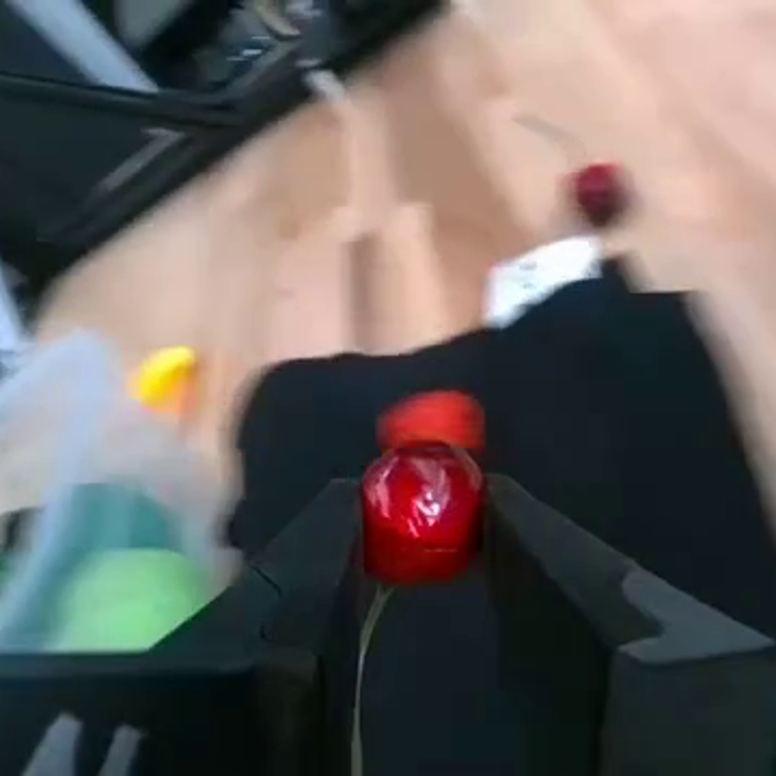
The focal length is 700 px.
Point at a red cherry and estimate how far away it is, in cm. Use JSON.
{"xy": [421, 483], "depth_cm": 9.7}
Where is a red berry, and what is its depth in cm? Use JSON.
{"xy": [598, 182], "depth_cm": 24.6}
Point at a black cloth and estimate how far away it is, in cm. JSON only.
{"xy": [593, 380], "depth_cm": 20.0}
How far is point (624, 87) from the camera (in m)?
0.295
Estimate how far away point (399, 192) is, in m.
0.354
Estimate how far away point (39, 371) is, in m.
0.251
